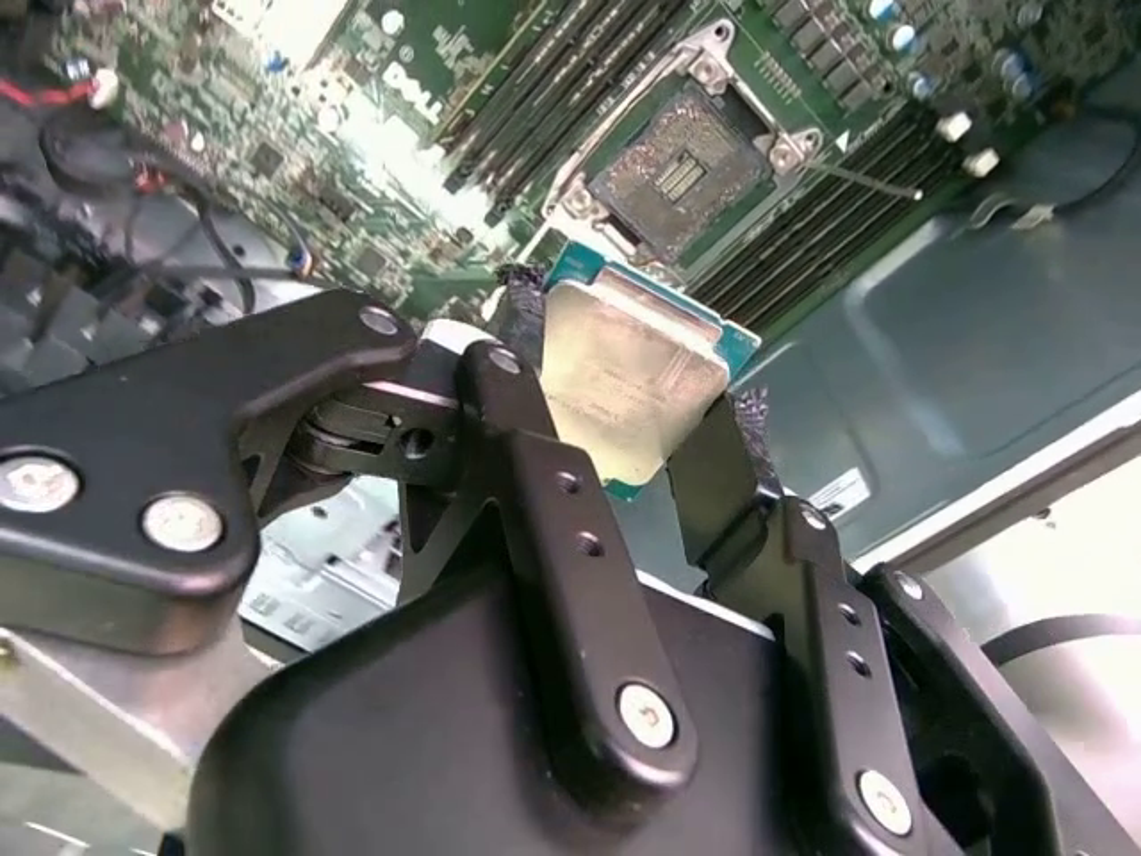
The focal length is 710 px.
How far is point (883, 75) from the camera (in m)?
0.270
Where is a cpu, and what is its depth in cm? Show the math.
Pixel: (633, 382)
Edge pixels: (544, 301), (696, 423)
Apparent span = √((696 - 544)² + (423 - 301)²) = 195 px
Real span ≈ 4.2 cm
Depth = focal length × real span / apparent span = 710 × 4.2 / 195 = 15.3 cm
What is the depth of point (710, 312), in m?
0.143
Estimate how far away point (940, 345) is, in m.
0.258
